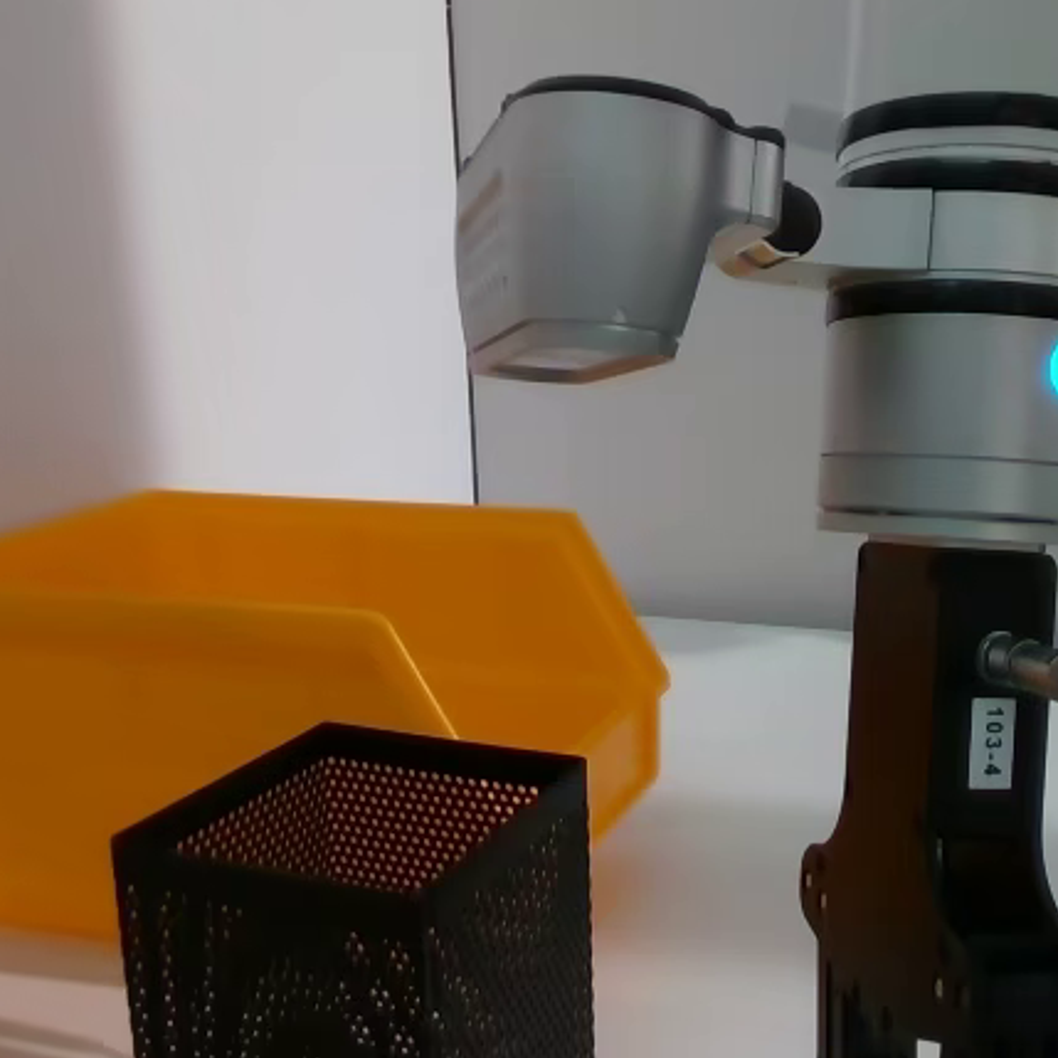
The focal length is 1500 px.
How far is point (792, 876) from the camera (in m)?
0.522
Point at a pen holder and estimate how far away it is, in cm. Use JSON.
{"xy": [353, 972], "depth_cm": 28.3}
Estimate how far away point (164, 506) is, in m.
0.578
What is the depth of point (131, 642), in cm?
44.0
